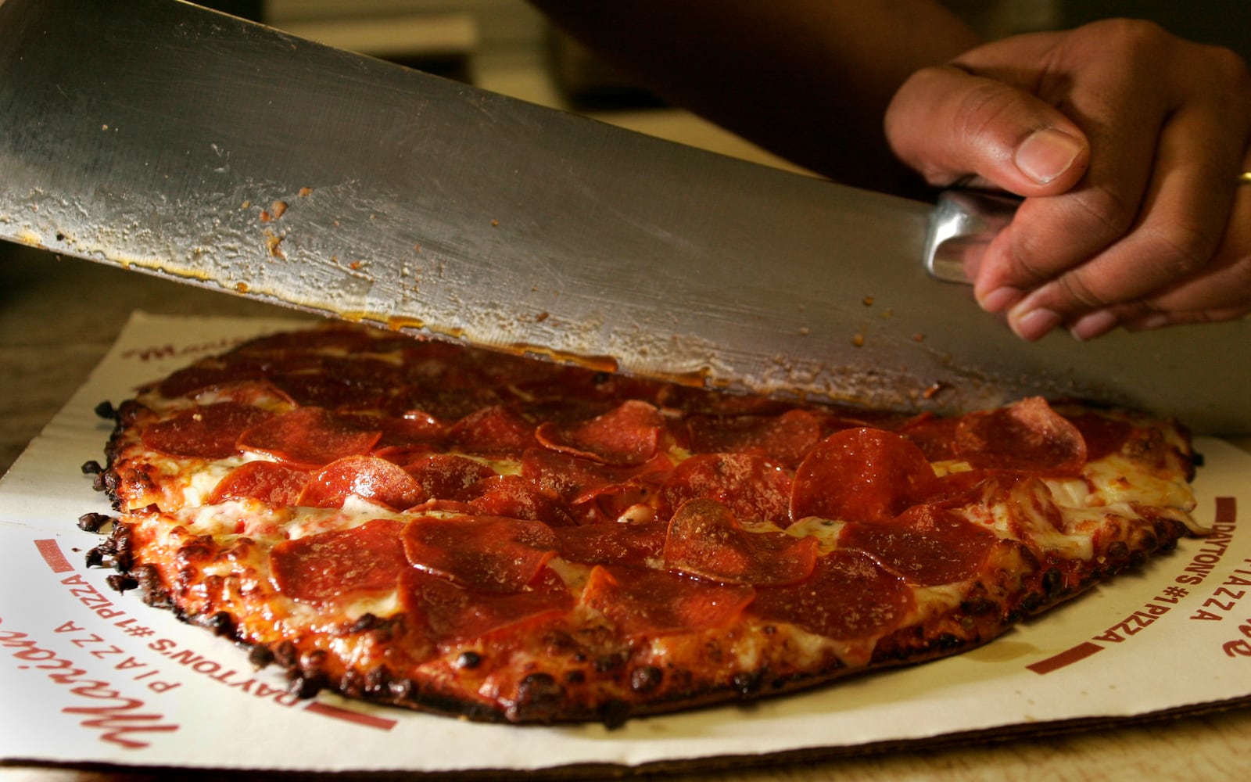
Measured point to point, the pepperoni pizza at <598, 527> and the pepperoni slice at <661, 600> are thirty-four millimetres apart.
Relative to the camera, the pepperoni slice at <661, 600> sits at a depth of three hundred twenty-two millimetres.
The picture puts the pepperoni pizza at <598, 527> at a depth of three hundred forty-nine millimetres.
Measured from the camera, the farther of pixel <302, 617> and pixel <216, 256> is pixel <216, 256>.
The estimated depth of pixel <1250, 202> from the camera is three hundred eighty-five millimetres.
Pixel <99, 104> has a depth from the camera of three hundred sixty-three millimetres.
